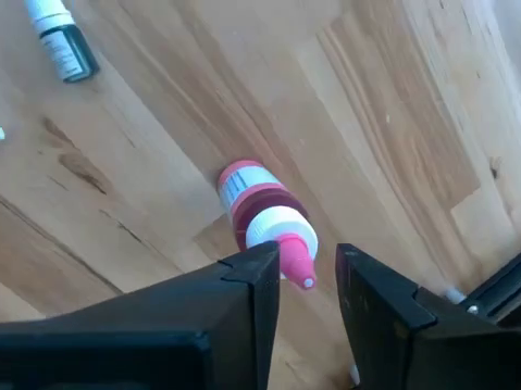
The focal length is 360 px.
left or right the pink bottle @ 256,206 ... left
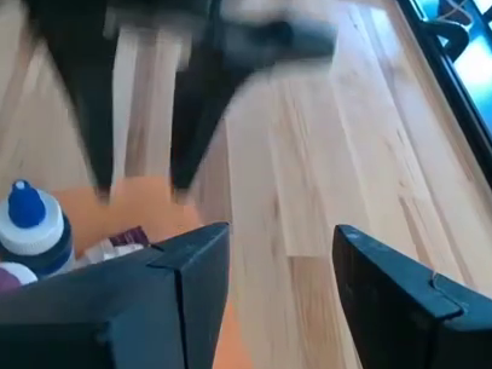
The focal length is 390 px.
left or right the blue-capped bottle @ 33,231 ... left
